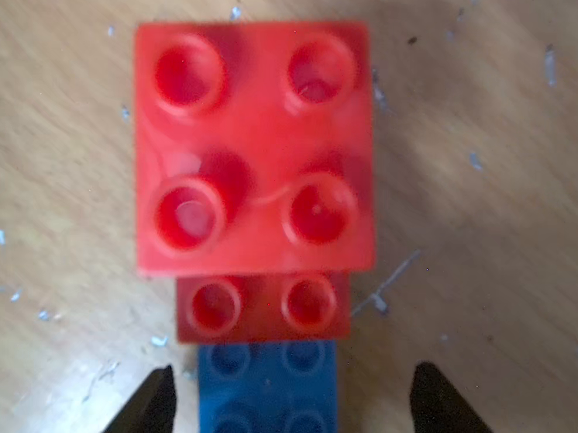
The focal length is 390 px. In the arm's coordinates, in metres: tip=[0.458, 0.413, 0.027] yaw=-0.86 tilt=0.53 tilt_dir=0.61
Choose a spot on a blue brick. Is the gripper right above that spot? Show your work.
Blue brick: pixel (266, 384)
Going straight down, the gripper lands at: (283, 388)
Error right in the picture ≈ -0.005 m
Error up in the picture ≈ 0.007 m
Picture right, in the arm's axes = (cos(yaw), sin(yaw)) = (cos(-0.86), sin(-0.86)) = (0.652, -0.758)
Picture up, in the arm's axes = (-sin(yaw), cos(yaw)) = (0.758, 0.652)
Move = error right · picture right + error up · picture up = -0.005 · (0.652, -0.758) + 0.007 · (0.758, 0.652) = (0.002, 0.008) m
Target = tip + move = (0.458, 0.413) + (0.002, 0.008) = (0.460, 0.421) m
Length of the move = √(0.002² + 0.008²) = 0.008 m
Lined up (within 0.02 m)? 0.008 < 0.02, so yes
